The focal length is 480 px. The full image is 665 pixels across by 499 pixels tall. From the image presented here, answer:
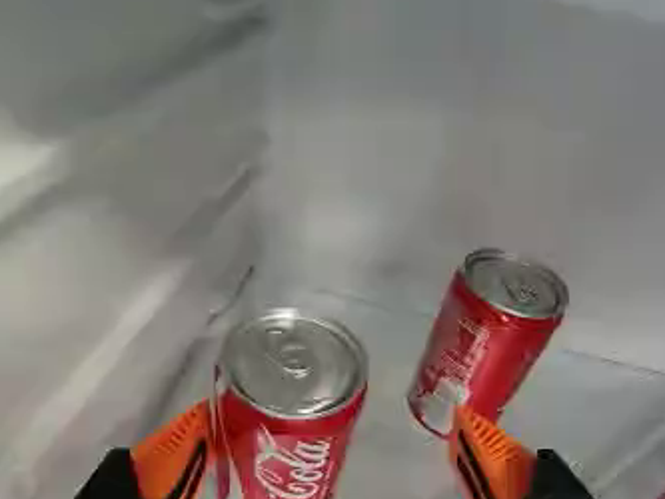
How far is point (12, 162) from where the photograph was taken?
0.414 ft

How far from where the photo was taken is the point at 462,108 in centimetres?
31.9

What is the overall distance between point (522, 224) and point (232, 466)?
0.863 ft

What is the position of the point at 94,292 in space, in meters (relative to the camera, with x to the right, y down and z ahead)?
(-0.086, 0.016, 0.173)

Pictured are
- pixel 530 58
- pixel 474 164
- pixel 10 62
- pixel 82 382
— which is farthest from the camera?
pixel 474 164

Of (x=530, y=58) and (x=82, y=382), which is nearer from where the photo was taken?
(x=82, y=382)

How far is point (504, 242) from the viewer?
0.35 meters

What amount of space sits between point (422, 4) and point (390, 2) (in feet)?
0.06

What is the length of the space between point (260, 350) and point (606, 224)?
0.27 metres

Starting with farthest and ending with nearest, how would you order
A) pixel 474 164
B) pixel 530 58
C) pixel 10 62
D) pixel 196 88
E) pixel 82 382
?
1. pixel 474 164
2. pixel 530 58
3. pixel 196 88
4. pixel 82 382
5. pixel 10 62

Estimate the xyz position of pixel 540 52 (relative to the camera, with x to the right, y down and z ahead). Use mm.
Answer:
(119, -110, 297)

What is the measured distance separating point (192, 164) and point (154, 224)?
0.04 metres

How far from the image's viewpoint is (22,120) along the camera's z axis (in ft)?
0.42

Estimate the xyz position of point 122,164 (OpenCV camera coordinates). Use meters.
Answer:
(-0.074, -0.029, 0.177)

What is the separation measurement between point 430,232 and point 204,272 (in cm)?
17.2

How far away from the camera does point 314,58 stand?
1.061ft

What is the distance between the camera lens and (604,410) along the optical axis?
0.39 metres

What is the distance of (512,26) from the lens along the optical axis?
0.29 metres

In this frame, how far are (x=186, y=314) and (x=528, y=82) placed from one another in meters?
0.24

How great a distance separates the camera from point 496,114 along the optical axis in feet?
1.04

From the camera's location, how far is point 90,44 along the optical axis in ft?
0.49

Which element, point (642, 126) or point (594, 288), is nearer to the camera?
point (642, 126)

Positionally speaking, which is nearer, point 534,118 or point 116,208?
point 116,208
